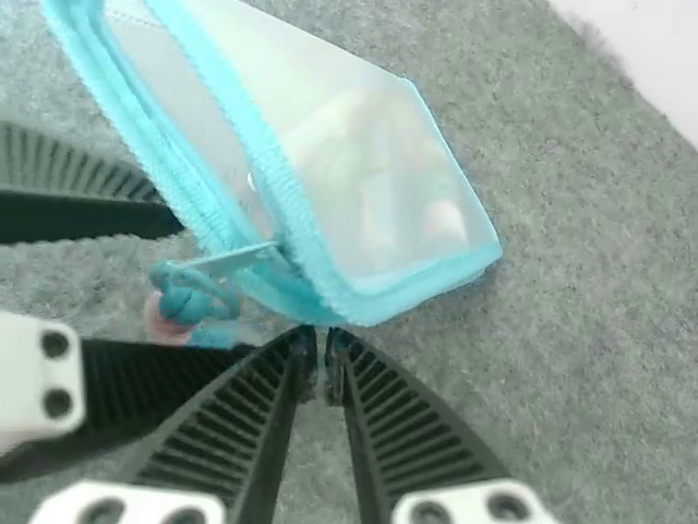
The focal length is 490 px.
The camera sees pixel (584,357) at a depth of 28.0 cm.
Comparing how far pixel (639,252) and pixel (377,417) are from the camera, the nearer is pixel (377,417).
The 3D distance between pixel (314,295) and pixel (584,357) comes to 20.5 cm.
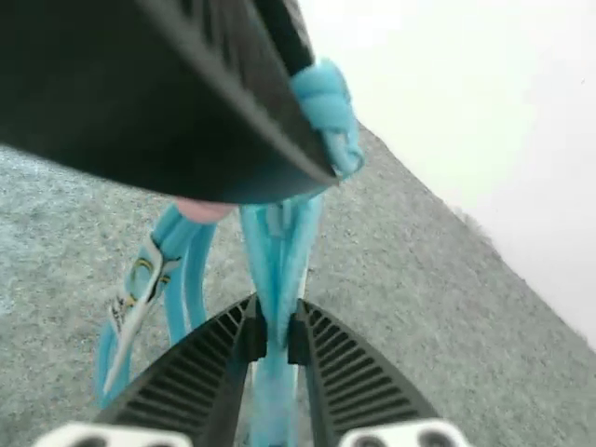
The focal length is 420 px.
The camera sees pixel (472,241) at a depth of 42.6 cm.
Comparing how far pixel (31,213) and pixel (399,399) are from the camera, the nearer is pixel (399,399).
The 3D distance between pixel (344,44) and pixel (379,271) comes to 28.6 cm.
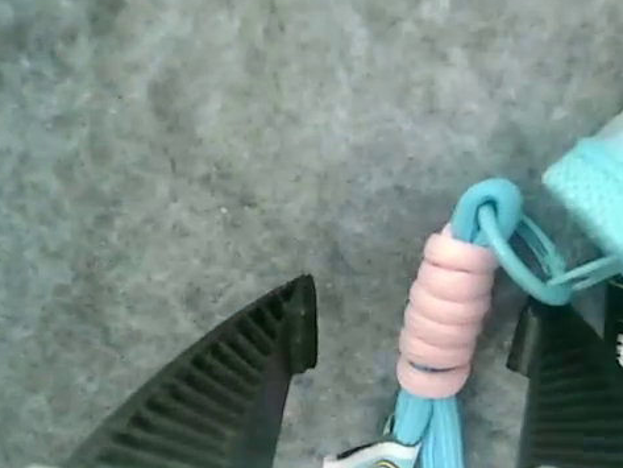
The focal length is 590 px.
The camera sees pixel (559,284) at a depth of 11.5 cm.
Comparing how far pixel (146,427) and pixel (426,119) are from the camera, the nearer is pixel (146,427).
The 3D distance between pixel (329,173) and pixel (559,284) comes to 5.2 cm.
